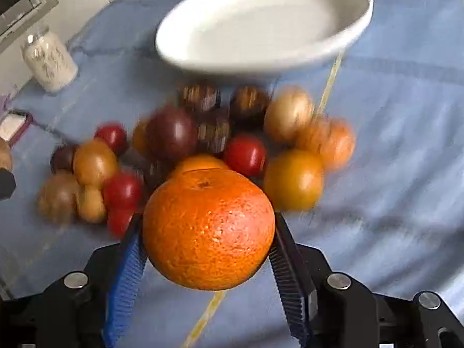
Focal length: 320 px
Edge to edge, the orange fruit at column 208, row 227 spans 4.5 cm.
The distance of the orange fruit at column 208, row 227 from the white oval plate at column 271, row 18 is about 34.0 cm.
